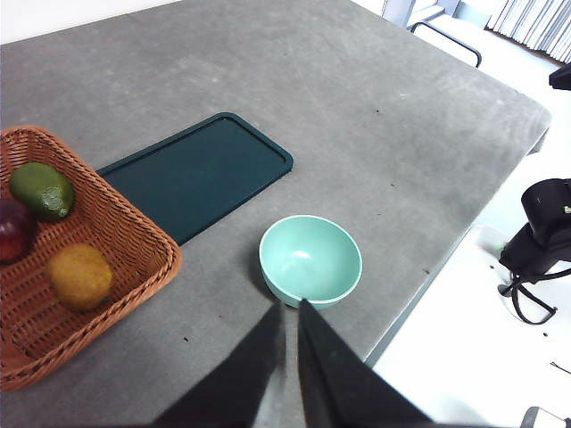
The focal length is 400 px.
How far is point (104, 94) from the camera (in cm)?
66.3
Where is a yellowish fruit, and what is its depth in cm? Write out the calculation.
Position in the image: (80, 275)
Opposite edges: (66, 247), (96, 307)
Size in pixels = √((96 − 66)² + (307 − 247)²) = 67 px
Actual size ≈ 6.8 cm
Depth = focal length × actual size ÷ size in pixels = 400 × 6.8 ÷ 67 = 40.6 cm
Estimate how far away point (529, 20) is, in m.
2.90
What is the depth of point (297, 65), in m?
0.83
